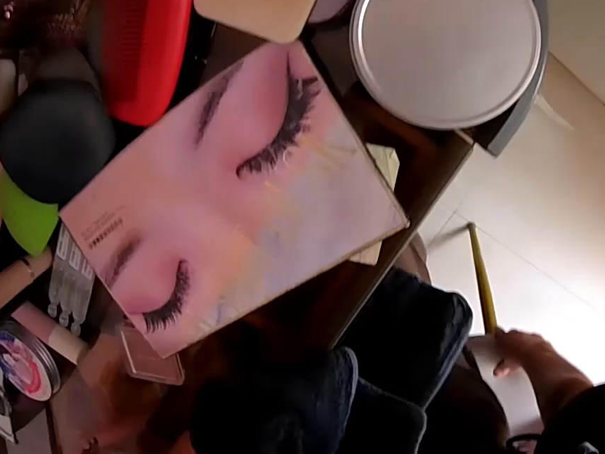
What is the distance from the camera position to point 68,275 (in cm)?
26.9

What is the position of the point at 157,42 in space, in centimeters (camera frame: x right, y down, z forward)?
(-7.4, -8.7, 18.9)

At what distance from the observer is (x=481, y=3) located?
15.2 centimetres

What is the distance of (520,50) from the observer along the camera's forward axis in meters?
0.158

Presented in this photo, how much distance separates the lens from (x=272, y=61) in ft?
0.624

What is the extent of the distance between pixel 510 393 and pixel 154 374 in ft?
2.090

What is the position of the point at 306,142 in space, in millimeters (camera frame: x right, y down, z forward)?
(1, -39, 201)

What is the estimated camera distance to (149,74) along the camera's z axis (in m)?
0.196

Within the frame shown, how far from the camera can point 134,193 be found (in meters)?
0.223

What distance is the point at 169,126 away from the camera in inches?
8.20

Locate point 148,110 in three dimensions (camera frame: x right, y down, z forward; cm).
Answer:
(-8.0, -5.7, 20.5)

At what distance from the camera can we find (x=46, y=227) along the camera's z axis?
0.757 feet

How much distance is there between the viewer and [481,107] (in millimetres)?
173
